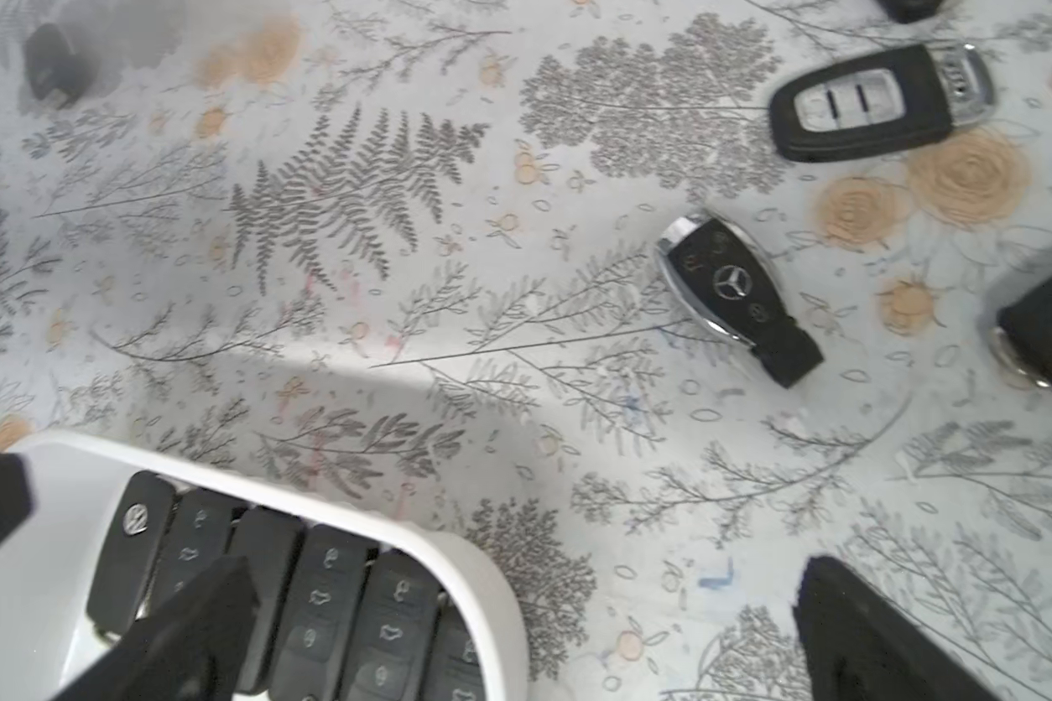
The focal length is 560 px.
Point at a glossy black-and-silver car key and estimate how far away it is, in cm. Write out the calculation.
Pixel: (719, 275)
Opposite edges: (705, 325), (771, 273)
Span in the image = √((771 - 705)² + (325 - 273)²) = 84 px
Real span ≈ 3.1 cm
Depth = focal length · real span / span in the image = 560 · 3.1 / 84 = 20.7 cm
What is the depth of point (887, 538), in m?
0.19
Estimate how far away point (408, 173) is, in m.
0.29
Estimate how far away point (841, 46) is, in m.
0.25
